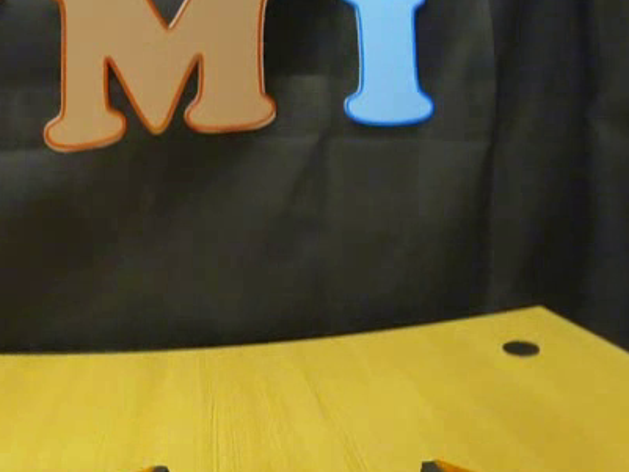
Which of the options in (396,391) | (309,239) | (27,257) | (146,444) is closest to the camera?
(146,444)

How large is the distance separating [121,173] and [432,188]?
470mm

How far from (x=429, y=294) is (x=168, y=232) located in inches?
17.37

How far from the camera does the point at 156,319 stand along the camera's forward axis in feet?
2.38

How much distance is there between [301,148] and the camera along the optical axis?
28.02 inches

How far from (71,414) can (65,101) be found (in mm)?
455

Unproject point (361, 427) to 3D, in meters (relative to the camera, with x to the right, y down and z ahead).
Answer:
(0.049, 0.218, 0.462)

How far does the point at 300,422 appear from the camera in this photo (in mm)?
473

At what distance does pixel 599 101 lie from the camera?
2.443ft

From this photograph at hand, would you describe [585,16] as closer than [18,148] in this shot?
No

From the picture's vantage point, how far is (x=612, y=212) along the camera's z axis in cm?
74.7

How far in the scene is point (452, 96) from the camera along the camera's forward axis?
733mm

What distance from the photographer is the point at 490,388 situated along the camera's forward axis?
0.54 meters

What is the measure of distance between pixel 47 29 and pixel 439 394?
2.393ft

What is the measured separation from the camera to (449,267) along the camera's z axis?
0.81 m

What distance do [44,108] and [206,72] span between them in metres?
0.23

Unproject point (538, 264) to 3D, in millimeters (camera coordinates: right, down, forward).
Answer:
(405, 58, 829)

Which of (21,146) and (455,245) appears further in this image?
(455,245)

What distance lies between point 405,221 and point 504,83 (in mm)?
313

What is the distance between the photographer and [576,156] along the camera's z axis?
795 mm

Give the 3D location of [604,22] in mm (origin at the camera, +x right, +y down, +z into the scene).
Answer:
(509, -418, 682)

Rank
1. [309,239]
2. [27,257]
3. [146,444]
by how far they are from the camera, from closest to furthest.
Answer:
[146,444], [27,257], [309,239]
